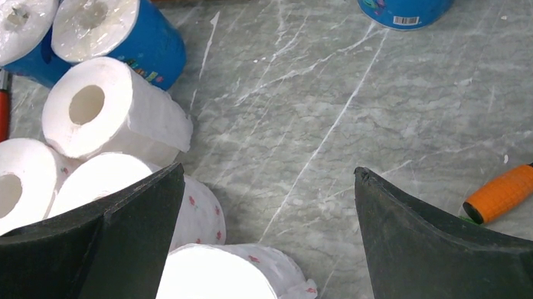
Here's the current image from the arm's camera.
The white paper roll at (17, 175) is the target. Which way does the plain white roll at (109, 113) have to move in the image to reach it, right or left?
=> left
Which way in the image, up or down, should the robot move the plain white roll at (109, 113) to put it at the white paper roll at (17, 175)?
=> down
